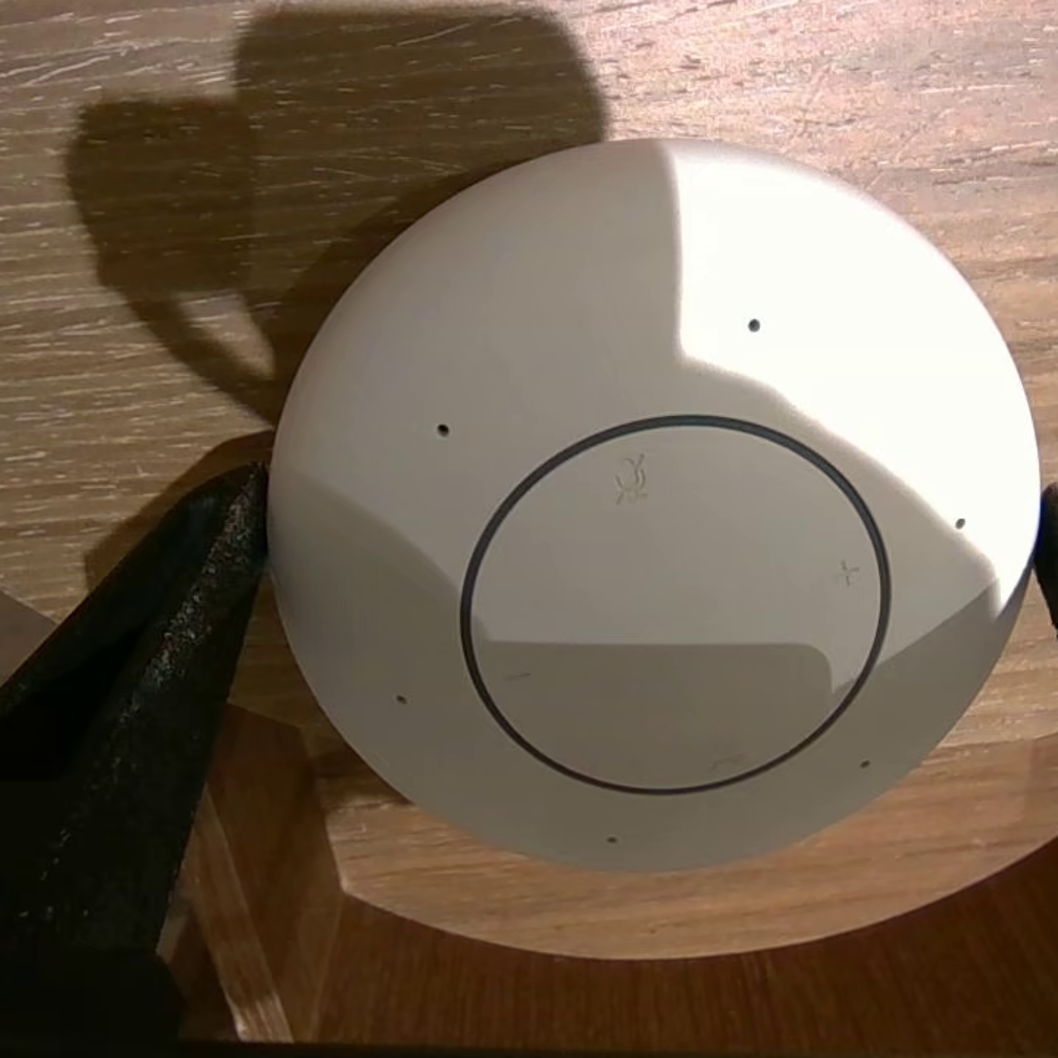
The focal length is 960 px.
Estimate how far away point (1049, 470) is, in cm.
14.3
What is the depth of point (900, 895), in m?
0.287
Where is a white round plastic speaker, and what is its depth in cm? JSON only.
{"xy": [659, 479], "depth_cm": 10.2}
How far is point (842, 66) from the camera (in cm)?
11.9
